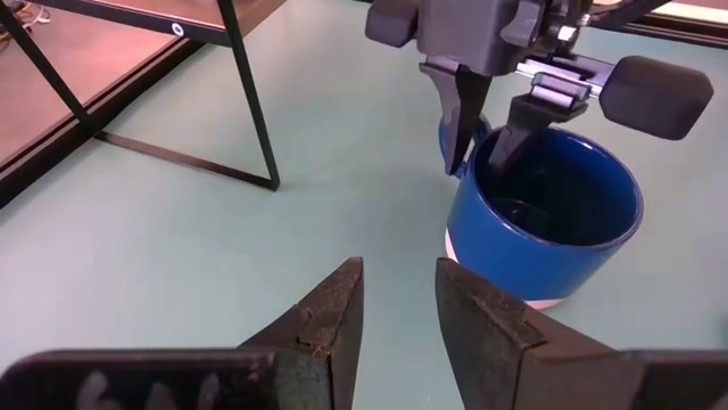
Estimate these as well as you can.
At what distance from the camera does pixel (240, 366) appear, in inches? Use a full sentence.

From the viewpoint of this photo, pixel (240, 366) is 1.4 inches away.

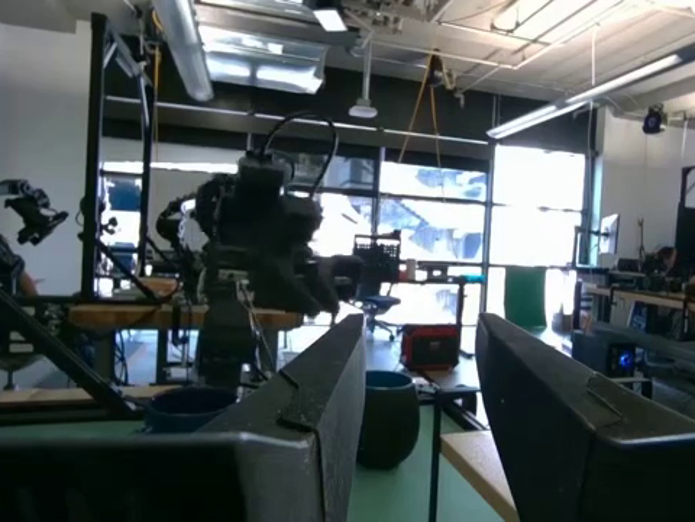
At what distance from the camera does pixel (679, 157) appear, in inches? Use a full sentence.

From the viewpoint of this photo, pixel (679, 157) is 166.4 inches away.

